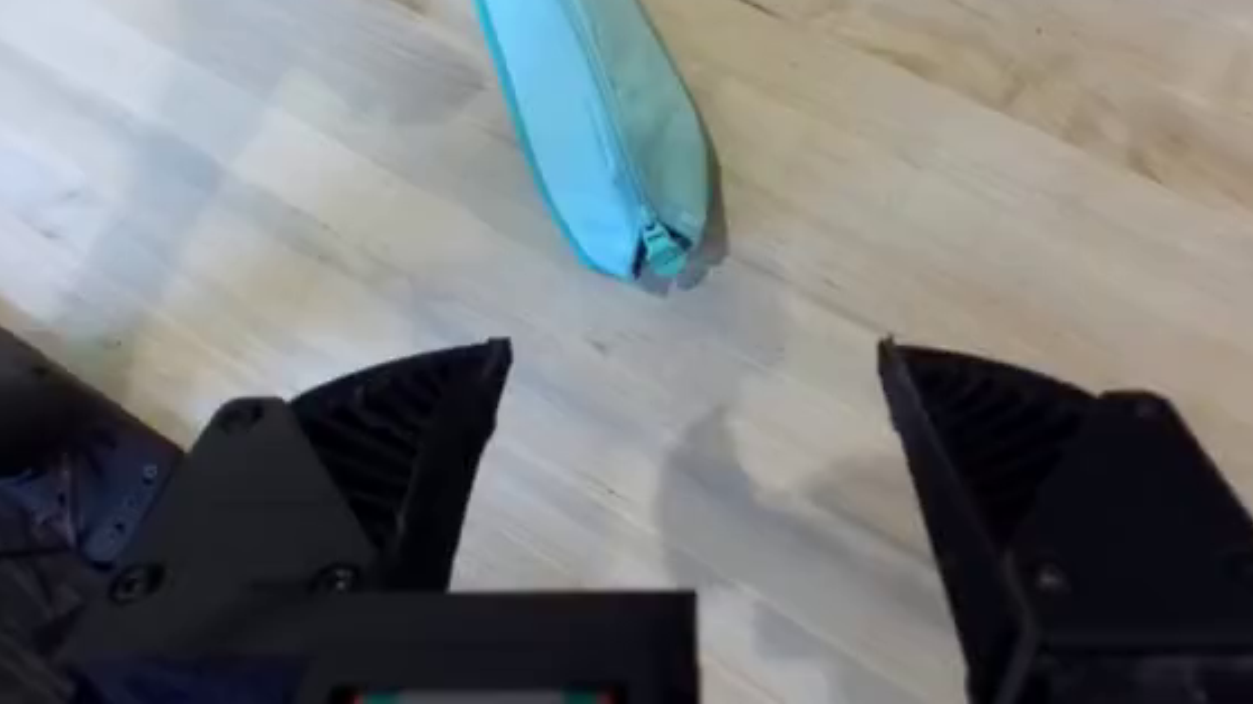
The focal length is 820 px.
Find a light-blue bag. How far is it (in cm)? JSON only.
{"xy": [599, 102], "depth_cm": 38.1}
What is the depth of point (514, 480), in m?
0.44
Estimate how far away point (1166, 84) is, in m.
0.42
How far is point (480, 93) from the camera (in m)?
0.48
